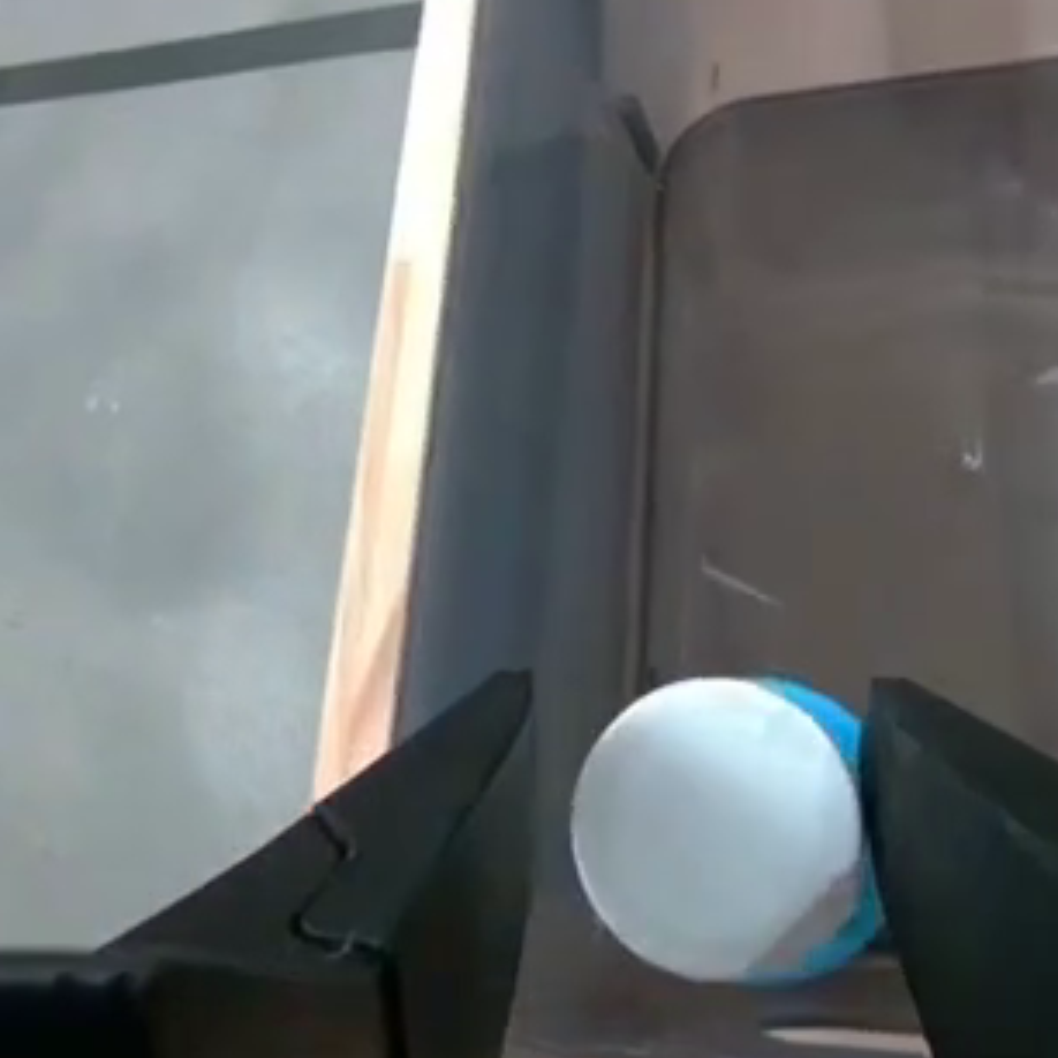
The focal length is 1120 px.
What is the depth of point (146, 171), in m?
1.482
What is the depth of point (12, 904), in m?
1.195
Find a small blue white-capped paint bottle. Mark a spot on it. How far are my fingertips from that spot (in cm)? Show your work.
Where the fingertips would meet: at (702, 748), depth: about 11.0 cm
Small blue white-capped paint bottle: at (734, 834), depth: about 10.3 cm
Forward = object depth - fingertip depth = 10.3 - 11.0 = -0.7 cm
Right of the fingertips: about 0.2 cm
Down from the fingertips: about 0.7 cm
Straight-line distance = sqrt(forward^2 + right^2 + down^2) = sqrt((-0.7)^2 + 0.2^2 + 0.7^2) = 1.0 cm
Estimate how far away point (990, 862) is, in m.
0.077
